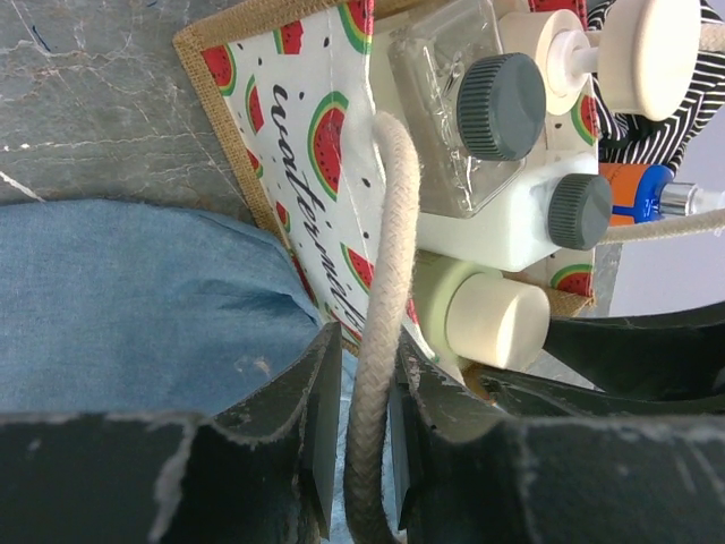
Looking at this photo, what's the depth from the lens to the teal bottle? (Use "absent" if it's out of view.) absent
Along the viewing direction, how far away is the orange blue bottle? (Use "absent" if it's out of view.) 36.2 centimetres
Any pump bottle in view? yes
